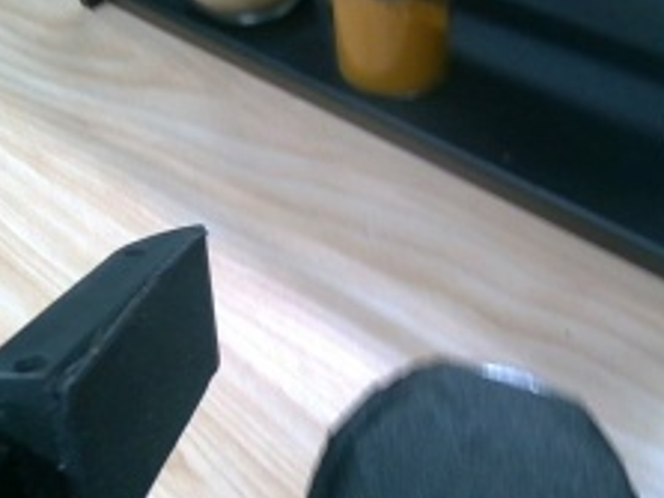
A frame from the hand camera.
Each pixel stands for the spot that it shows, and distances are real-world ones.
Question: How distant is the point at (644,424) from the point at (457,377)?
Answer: 13 centimetres

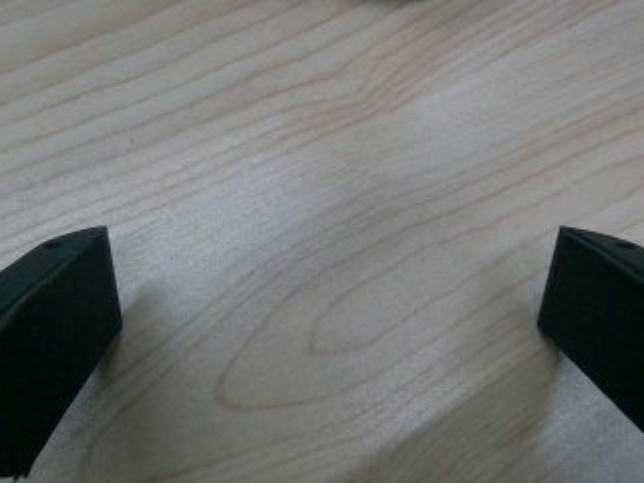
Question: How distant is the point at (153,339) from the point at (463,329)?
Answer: 7 centimetres

